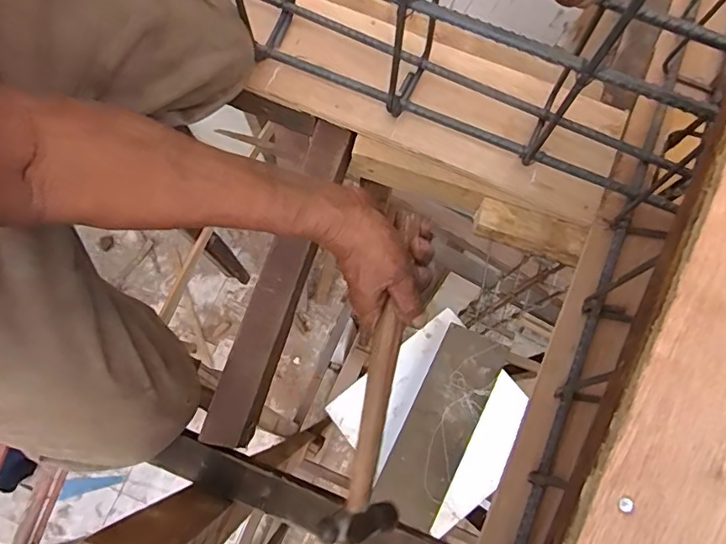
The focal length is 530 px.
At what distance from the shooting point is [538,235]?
608 millimetres

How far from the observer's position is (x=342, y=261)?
1.447 ft

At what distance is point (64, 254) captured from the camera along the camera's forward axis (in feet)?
1.399

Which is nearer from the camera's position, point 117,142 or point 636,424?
point 636,424

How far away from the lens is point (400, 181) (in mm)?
650

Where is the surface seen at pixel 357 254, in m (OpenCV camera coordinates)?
(-0.005, -0.014, 0.437)

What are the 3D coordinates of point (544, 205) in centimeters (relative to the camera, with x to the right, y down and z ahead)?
(21.1, -7.7, 61.1)

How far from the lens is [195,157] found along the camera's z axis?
0.376 meters

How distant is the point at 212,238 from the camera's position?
270.3 cm

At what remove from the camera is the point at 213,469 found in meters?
0.538

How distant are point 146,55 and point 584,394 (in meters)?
0.533

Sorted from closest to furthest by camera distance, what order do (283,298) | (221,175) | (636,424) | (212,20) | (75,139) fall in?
(636,424) → (75,139) → (221,175) → (212,20) → (283,298)

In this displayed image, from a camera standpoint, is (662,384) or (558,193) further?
(558,193)

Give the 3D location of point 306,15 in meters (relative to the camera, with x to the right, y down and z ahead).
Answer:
(-0.068, -0.307, 0.632)

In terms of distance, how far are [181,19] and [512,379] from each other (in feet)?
4.892

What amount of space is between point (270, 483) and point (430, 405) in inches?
42.08

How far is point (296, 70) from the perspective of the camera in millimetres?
626

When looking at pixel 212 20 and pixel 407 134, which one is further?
pixel 407 134

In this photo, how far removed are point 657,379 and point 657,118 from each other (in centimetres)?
55.1

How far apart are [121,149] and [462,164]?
1.266ft

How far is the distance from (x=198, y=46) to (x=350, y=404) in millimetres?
1327

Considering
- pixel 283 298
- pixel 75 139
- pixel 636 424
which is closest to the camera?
pixel 636 424

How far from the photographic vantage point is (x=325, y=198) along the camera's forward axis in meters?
0.422
